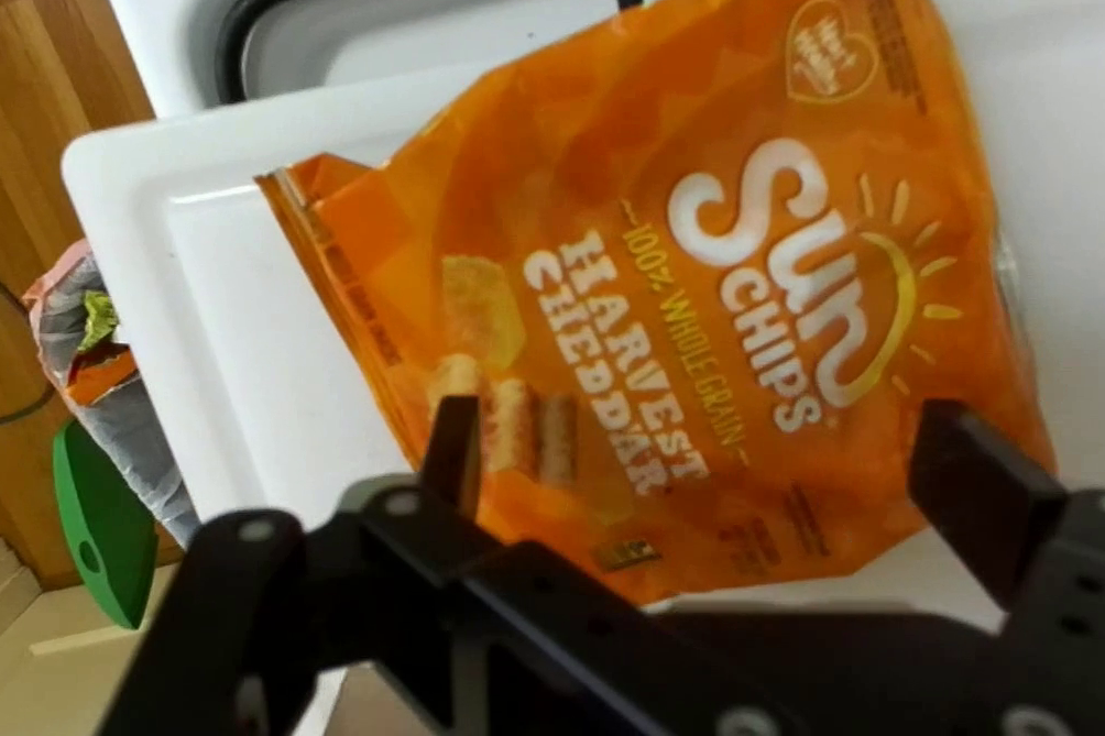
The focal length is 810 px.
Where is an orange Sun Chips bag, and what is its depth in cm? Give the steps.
Pixel: (664, 250)
Endpoints: (403, 444), (986, 175)
Span in the image = sqrt((986 - 403)**2 + (444 - 175)**2) = 642 px
True span ~ 14.6 cm
Depth = focal length * true span / span in the image = 810 * 14.6 / 642 = 18.4 cm
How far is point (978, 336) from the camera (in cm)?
17.8
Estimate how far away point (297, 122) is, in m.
0.190
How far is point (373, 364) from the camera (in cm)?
20.1
